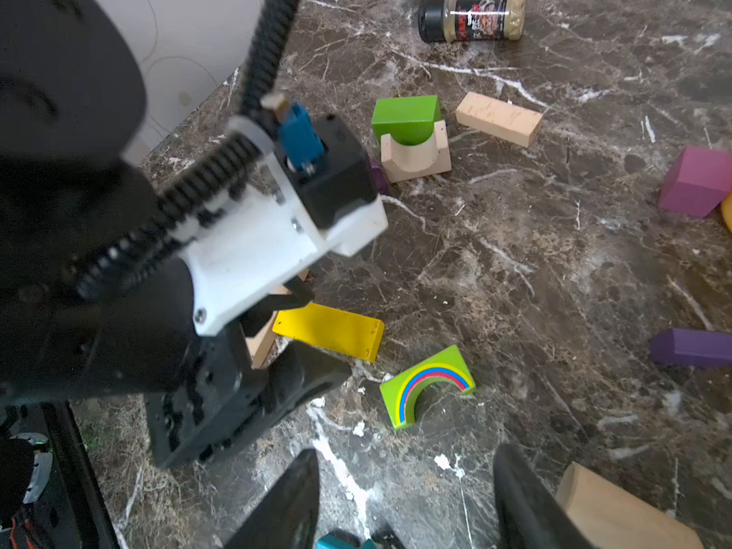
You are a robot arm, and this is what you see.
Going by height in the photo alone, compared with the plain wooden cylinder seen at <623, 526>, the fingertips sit higher.
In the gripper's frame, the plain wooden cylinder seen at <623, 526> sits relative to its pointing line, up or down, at 8.6cm down.
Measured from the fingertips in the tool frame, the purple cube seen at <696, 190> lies 19.3cm right, 4.3cm up and 15.5cm forward.
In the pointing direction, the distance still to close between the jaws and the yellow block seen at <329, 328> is 14.7cm.
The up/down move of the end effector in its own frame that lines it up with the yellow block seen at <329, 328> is 5.6cm down.
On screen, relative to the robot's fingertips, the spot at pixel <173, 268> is higher.
